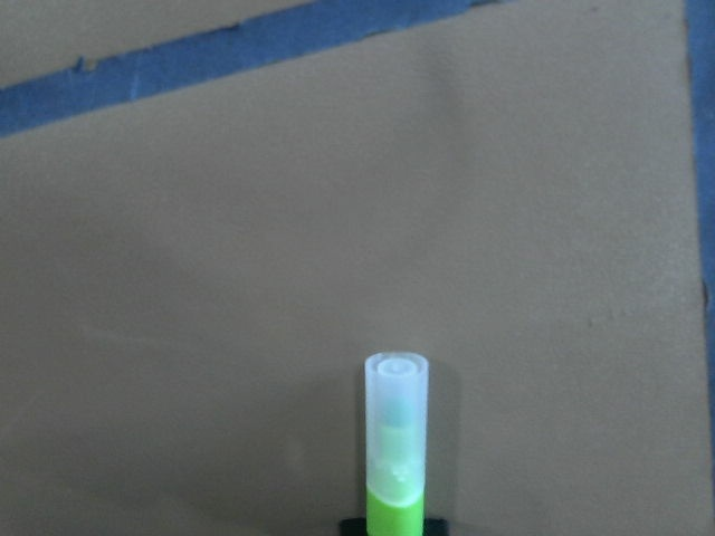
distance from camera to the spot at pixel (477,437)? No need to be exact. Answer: Approx. 143 mm
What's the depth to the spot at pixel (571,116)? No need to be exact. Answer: Approx. 119 mm
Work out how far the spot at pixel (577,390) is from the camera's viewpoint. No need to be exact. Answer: Approx. 139 mm
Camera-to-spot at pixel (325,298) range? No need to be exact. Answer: Approx. 131 mm
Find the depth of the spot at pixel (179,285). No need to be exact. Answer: Approx. 131 mm
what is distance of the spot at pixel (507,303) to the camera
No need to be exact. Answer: Approx. 132 mm
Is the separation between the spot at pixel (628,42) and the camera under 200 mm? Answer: Yes
